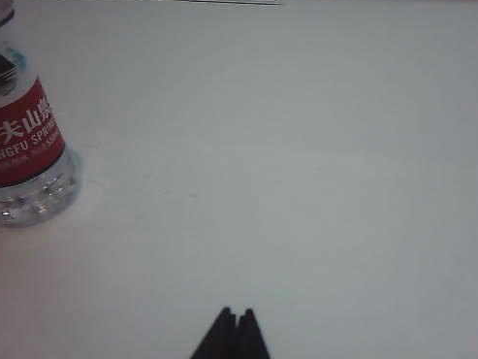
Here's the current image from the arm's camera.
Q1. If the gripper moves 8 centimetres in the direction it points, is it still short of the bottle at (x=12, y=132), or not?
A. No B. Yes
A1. B

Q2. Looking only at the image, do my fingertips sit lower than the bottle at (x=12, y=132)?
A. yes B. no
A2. A

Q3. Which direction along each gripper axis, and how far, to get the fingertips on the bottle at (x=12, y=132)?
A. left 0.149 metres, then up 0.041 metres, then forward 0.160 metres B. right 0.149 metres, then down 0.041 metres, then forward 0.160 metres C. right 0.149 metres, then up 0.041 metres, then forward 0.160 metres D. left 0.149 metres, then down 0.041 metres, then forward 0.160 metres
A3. D

